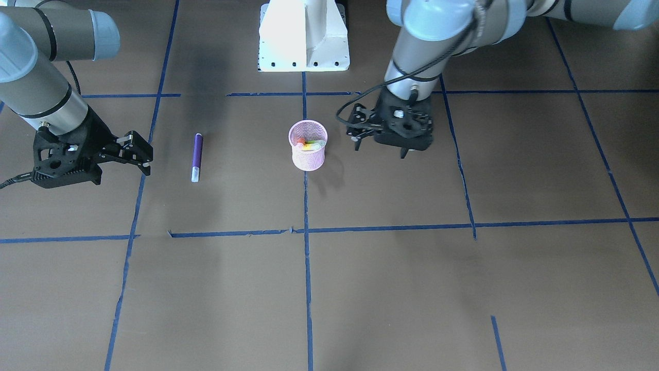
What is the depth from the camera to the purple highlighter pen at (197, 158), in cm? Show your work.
True size ≈ 13.0 cm
Opposite edges: (194, 182), (200, 133)
Apparent size = √((200 − 194)² + (182 − 133)²) = 49 px
Focal length ≈ 360 px
Depth = focal length × true size ÷ apparent size = 360 × 13.0 ÷ 49 = 95.5 cm
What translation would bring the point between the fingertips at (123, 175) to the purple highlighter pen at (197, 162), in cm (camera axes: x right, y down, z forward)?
6.0, -4.1, 21.2
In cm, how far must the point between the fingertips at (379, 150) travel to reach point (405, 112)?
15.4
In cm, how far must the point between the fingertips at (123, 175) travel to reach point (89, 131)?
15.7
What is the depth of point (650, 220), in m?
0.885
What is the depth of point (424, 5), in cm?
42.6
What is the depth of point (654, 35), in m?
1.154
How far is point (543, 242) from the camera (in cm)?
84.9
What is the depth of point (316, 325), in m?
0.752
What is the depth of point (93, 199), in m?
0.844
